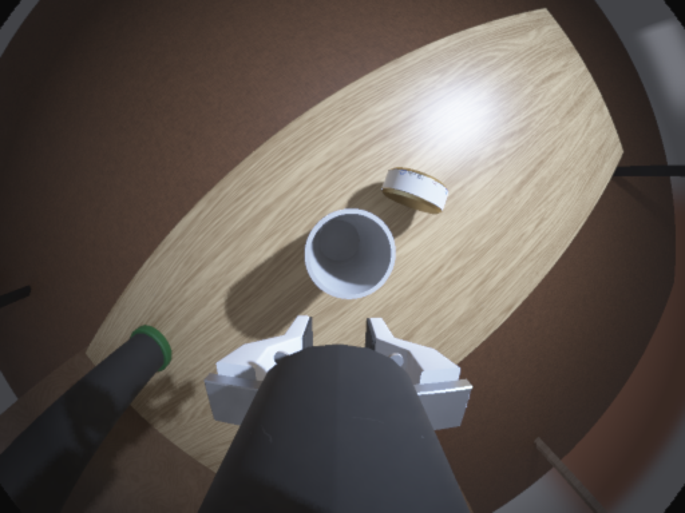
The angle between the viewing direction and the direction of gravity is 12 deg.
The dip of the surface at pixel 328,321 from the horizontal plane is 0 deg.
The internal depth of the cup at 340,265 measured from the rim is 12.3 cm.
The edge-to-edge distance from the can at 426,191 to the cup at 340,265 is 4.5 cm.
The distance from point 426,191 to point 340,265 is 15.0 cm.
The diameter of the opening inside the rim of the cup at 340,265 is 7.9 cm.
